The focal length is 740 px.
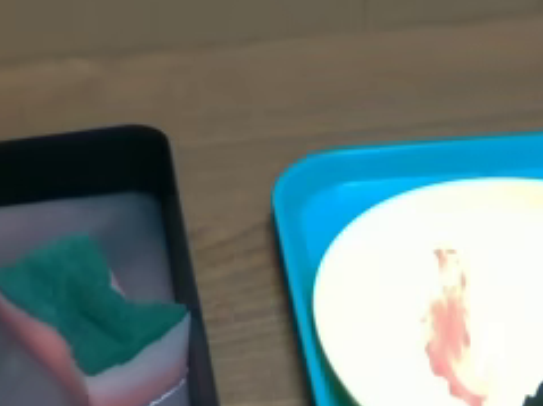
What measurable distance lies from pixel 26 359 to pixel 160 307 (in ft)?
0.232

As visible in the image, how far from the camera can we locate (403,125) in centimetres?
48.3

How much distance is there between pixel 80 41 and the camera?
23.05 inches

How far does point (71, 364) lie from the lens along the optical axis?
0.960 ft

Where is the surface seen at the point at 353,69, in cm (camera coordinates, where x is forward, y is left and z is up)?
(55.5, -5.9, 10.0)

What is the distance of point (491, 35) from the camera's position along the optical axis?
0.595m

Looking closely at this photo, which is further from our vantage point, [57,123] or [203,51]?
[203,51]

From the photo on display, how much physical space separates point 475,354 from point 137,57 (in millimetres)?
376

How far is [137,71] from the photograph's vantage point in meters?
0.567

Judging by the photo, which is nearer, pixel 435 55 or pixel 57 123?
pixel 57 123

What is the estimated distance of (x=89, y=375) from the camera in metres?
0.277

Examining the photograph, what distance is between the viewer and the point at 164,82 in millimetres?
550

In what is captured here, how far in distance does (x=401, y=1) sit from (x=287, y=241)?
1.061 ft

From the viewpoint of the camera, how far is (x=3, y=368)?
31.5 cm

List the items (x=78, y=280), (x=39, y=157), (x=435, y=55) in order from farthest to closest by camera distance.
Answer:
(x=435, y=55)
(x=39, y=157)
(x=78, y=280)

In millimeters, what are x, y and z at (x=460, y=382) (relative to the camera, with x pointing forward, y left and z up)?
(306, -72, -69)

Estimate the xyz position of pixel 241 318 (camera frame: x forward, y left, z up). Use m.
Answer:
(0.344, 0.015, -0.053)

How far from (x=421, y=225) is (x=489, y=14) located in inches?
12.60

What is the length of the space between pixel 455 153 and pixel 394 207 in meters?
0.077

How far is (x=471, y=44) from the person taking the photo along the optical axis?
581 mm

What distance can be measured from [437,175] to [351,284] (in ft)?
0.390

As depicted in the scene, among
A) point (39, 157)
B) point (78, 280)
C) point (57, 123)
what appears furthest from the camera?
point (57, 123)

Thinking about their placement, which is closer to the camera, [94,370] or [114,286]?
[94,370]
